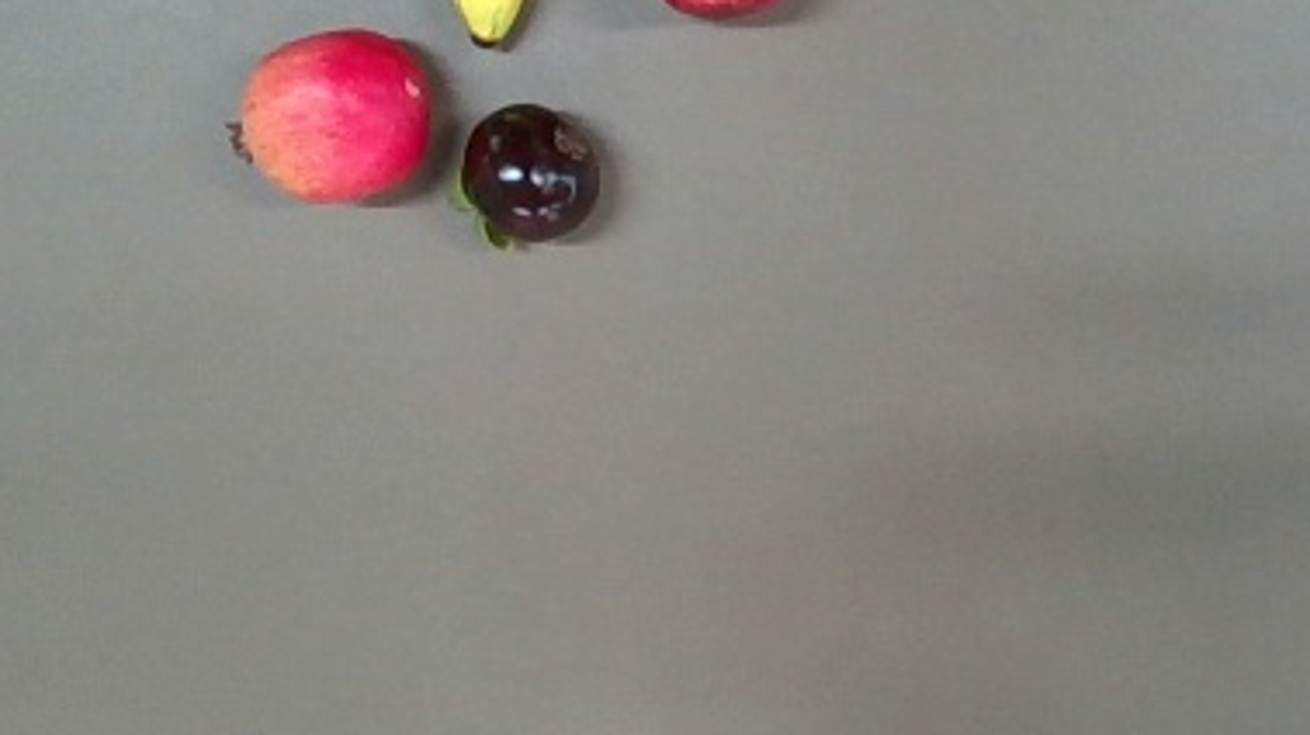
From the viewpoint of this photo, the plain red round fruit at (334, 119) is 22.1in away.
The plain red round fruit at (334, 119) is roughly 3.1in across.
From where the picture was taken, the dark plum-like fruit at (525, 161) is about 22.6in away.
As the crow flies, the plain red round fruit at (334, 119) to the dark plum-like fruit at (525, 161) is 3.2in.
